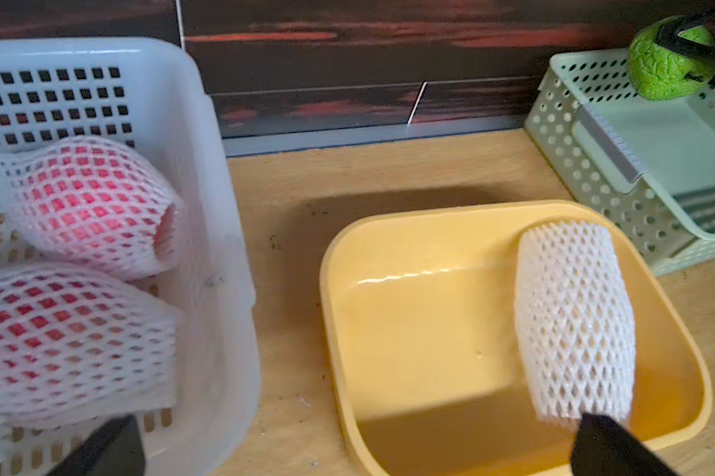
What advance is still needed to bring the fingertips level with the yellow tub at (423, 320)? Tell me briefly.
Estimated 0.196 m.
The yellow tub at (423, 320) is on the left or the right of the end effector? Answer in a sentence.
The answer is right.
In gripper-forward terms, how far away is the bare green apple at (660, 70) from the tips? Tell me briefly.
0.320 m from the fingertips.
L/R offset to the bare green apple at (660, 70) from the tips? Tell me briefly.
0.263 m to the right, more or less.
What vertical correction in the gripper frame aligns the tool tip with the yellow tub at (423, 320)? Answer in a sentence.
Move the gripper 0.150 m down.
